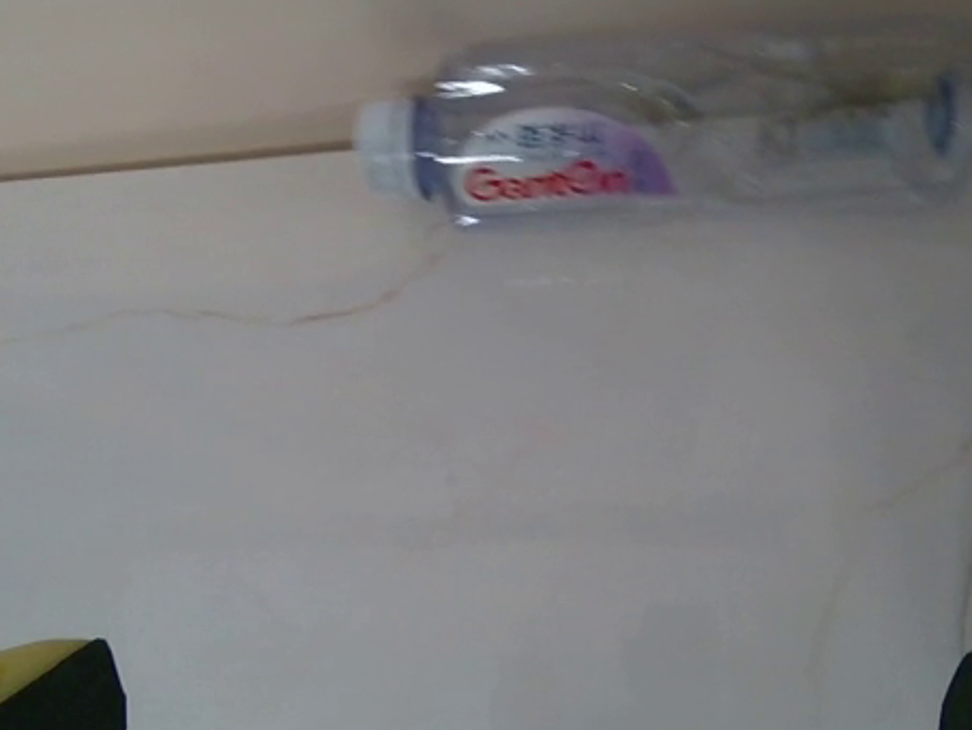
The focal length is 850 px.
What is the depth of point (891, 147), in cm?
25.6
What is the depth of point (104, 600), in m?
0.28
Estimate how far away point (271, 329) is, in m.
0.29
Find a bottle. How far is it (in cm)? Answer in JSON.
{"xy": [745, 117], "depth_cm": 23.4}
